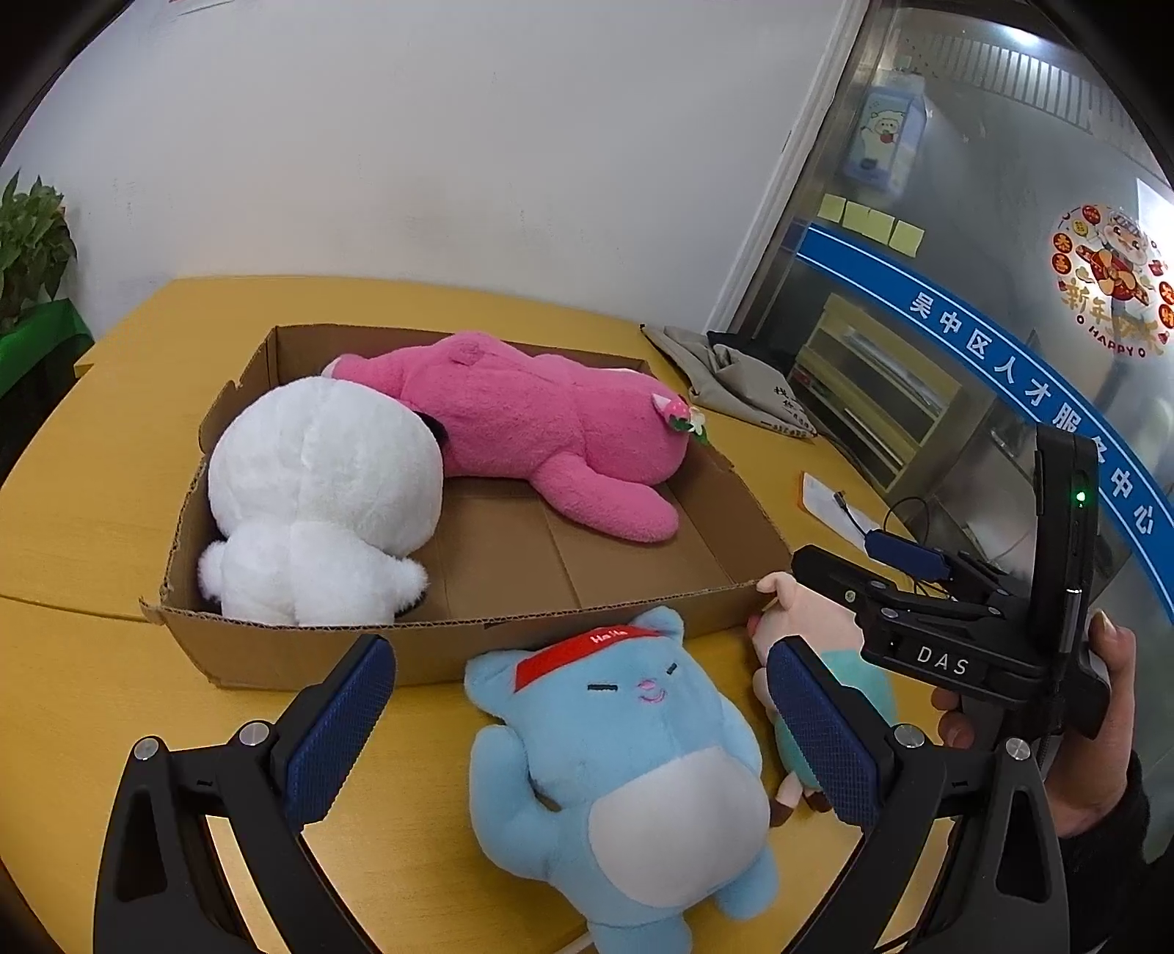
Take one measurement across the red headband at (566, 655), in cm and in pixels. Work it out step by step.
True size ≈ 7.4 cm
Endpoints: (515, 676), (640, 626)
Size in the image = sqrt((640 - 515)^2 + (676 - 626)^2) = 135 px
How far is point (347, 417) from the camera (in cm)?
22.7
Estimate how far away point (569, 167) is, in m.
0.706
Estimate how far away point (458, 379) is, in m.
0.341
